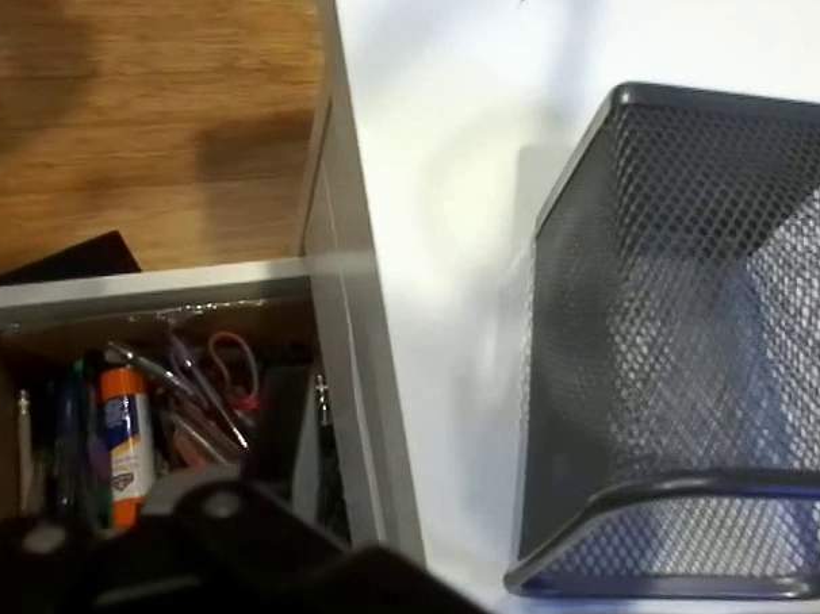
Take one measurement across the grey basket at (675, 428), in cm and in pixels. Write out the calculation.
Actual size: about 13.6 cm
Edges: (748, 596), (789, 101)
Size in the image = sqrt((789 - 748)^2 + (596 - 101)^2) = 497 px
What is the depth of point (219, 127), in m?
1.135
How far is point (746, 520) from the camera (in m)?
0.288
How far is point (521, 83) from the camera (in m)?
0.327
